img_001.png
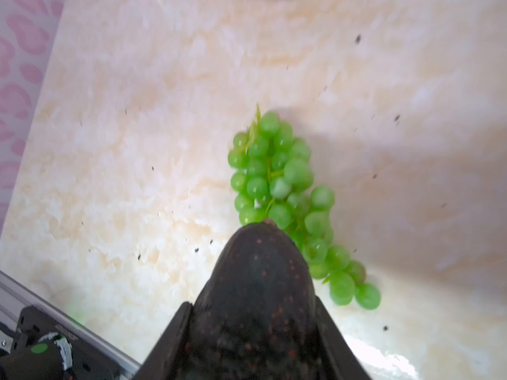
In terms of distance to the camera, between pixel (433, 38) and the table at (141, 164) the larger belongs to the table at (141, 164).
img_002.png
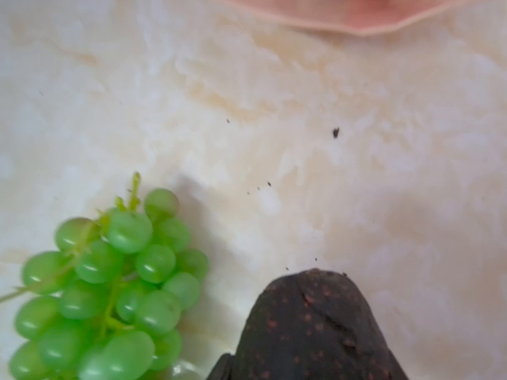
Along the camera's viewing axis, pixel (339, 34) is 19cm out.
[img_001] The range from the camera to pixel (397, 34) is 21cm.
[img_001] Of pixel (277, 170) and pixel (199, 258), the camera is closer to pixel (277, 170).
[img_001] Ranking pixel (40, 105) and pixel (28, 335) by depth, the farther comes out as pixel (40, 105).
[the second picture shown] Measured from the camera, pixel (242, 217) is 18cm away.
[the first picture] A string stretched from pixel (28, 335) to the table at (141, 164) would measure 29cm.
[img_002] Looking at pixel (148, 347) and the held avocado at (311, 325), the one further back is pixel (148, 347).
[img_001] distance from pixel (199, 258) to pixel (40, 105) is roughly 41cm
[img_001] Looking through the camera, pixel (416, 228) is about 18cm away.
